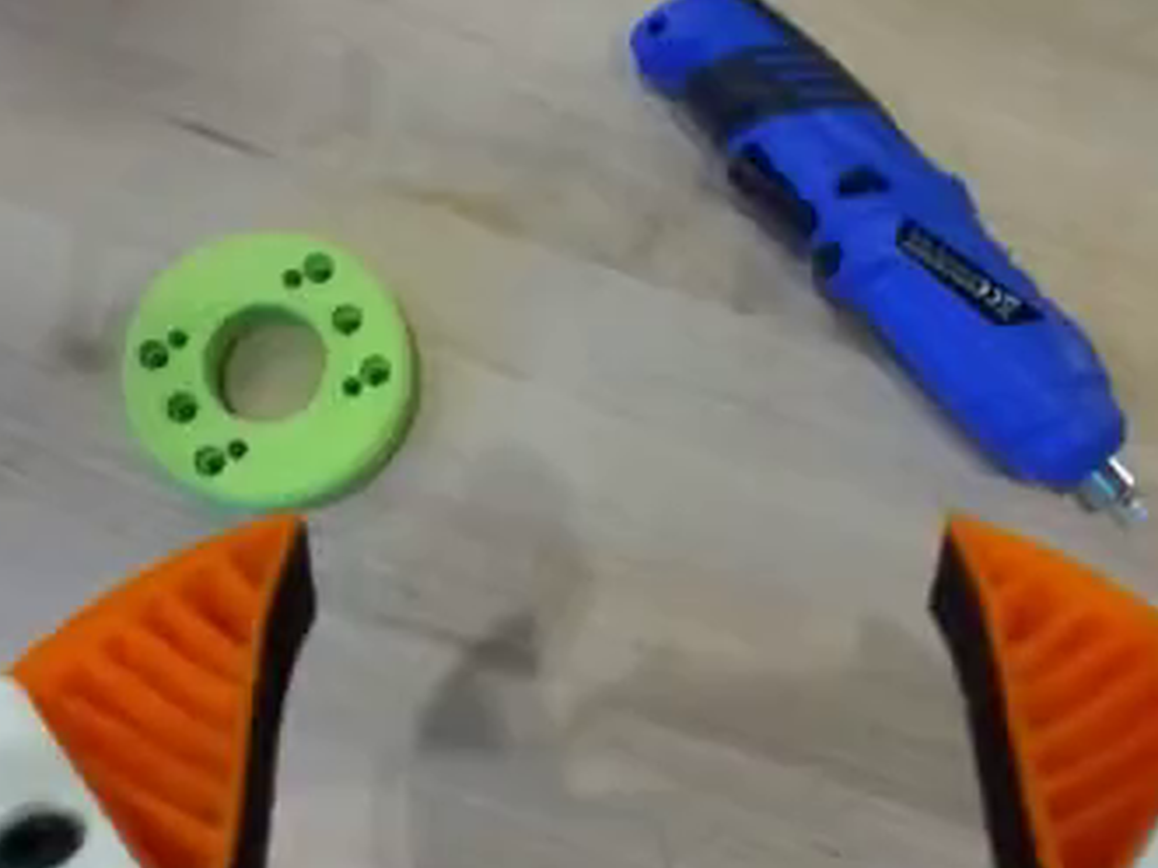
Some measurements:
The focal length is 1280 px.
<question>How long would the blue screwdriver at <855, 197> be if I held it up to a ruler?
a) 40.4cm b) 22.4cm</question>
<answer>b) 22.4cm</answer>
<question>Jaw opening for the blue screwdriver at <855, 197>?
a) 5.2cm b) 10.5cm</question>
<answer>a) 5.2cm</answer>
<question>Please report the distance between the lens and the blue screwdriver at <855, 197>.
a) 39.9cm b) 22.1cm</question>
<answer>a) 39.9cm</answer>
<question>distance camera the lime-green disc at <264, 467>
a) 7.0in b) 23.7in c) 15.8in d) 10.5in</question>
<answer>c) 15.8in</answer>
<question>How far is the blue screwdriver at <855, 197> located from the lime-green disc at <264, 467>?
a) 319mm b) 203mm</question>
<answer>b) 203mm</answer>
